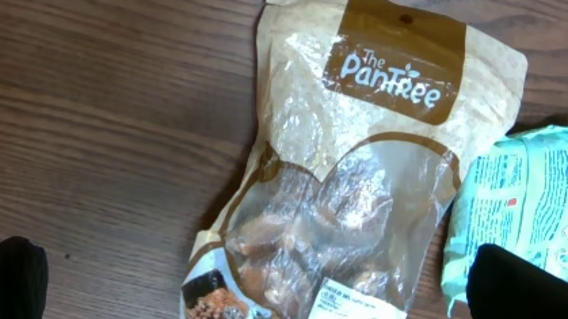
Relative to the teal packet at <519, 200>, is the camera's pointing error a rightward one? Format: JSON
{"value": "no"}
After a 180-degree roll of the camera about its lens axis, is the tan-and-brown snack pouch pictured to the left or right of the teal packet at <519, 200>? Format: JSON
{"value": "right"}
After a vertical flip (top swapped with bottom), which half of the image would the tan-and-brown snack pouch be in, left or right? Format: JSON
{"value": "right"}
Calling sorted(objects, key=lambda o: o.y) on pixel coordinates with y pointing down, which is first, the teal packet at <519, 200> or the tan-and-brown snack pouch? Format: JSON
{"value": "the tan-and-brown snack pouch"}
